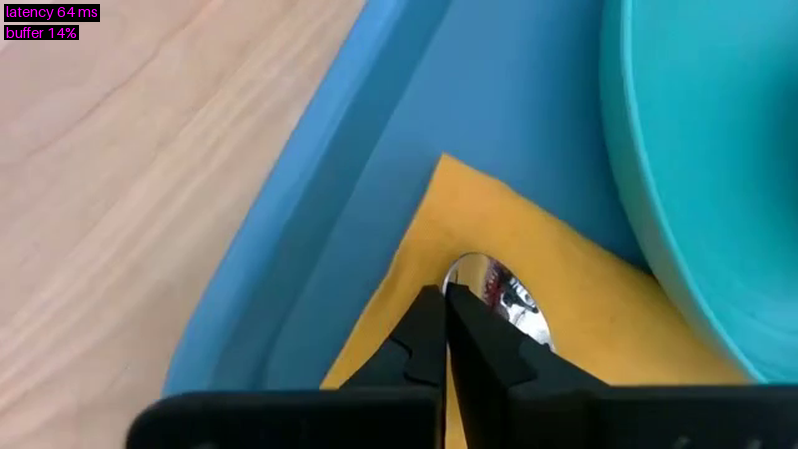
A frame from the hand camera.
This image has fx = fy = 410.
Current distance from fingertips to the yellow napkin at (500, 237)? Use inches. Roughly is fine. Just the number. 1
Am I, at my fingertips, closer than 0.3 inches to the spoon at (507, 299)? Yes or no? No.
